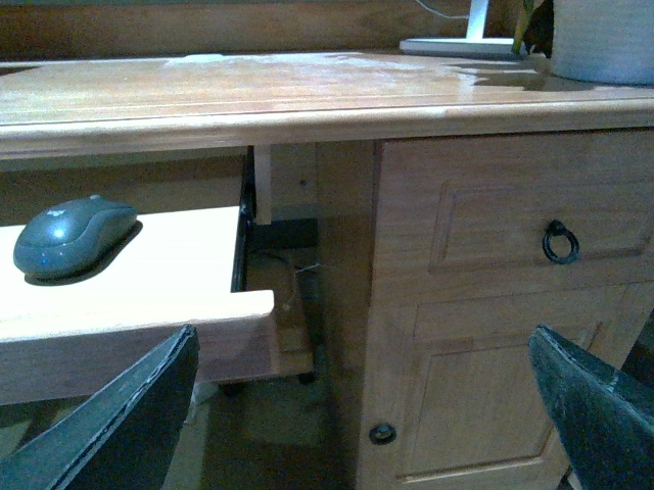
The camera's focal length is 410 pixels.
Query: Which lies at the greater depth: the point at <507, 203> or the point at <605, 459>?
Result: Out of the point at <507, 203> and the point at <605, 459>, the one further from the camera is the point at <507, 203>.
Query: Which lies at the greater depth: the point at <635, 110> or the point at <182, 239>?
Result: Out of the point at <635, 110> and the point at <182, 239>, the one further from the camera is the point at <635, 110>.
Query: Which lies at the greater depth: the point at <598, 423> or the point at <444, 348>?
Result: Out of the point at <598, 423> and the point at <444, 348>, the one further from the camera is the point at <444, 348>.
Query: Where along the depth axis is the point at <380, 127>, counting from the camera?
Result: The distance between the lens and the point at <380, 127> is 34.0 centimeters.
